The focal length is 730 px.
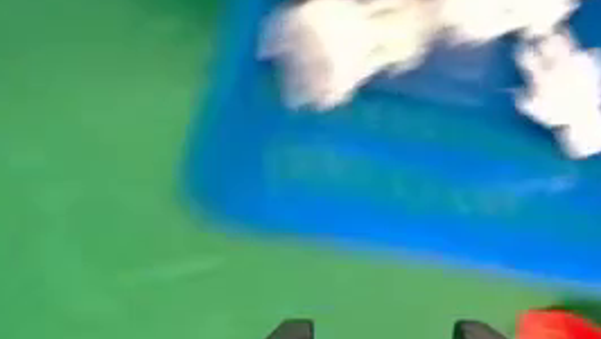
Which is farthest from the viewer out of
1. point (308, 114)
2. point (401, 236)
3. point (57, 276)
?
point (57, 276)

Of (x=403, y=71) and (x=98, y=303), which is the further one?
(x=98, y=303)

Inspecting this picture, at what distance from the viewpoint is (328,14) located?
0.148 m

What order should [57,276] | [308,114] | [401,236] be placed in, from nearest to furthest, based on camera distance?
[401,236]
[308,114]
[57,276]

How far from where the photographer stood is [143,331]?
0.201 m

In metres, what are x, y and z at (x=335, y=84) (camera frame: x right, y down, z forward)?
(0.007, -0.017, 0.154)

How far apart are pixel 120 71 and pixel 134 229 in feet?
0.135

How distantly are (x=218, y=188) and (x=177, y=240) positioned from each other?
7.1 cm

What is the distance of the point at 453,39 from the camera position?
167mm

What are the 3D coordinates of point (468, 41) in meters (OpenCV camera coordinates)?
(0.038, -0.028, 0.168)

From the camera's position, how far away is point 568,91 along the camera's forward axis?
0.175 meters

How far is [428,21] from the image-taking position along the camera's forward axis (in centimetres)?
15.8

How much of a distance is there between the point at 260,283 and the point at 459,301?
0.061m

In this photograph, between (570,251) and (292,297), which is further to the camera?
(292,297)

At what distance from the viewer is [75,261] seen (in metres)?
0.187

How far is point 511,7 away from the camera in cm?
16.1

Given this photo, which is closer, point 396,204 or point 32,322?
point 396,204

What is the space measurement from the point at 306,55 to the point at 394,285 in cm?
8.5

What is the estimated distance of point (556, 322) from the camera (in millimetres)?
228

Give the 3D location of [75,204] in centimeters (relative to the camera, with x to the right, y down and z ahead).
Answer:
(-5.4, 0.9, 18.0)

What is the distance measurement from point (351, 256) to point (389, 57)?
6.4 centimetres

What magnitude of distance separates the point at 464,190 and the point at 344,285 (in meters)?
0.063

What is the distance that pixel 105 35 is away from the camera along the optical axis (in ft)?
0.533
